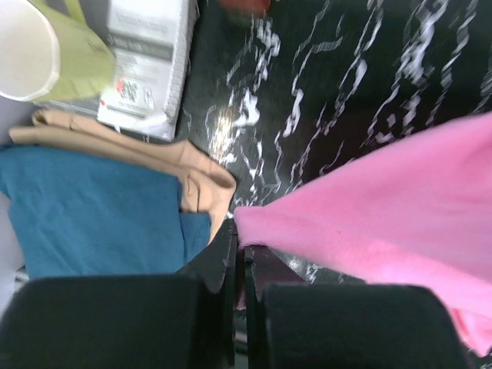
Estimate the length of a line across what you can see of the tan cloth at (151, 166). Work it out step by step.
True size ≈ 27.1 cm
Edges: (39, 110), (228, 205)
Size in pixels = √((228 - 39)² + (205 - 110)²) = 212 px
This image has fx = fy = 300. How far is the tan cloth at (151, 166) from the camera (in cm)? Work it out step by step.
Distance from the camera = focal length · true size / size in pixels = 300 · 27.1 / 212 = 38.3 cm
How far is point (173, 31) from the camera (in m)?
0.325
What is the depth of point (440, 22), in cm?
30.9
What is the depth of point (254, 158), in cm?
37.1
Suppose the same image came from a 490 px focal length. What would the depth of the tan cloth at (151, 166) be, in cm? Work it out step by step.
Distance from the camera = focal length · true size / size in pixels = 490 · 27.1 / 212 = 62.6 cm
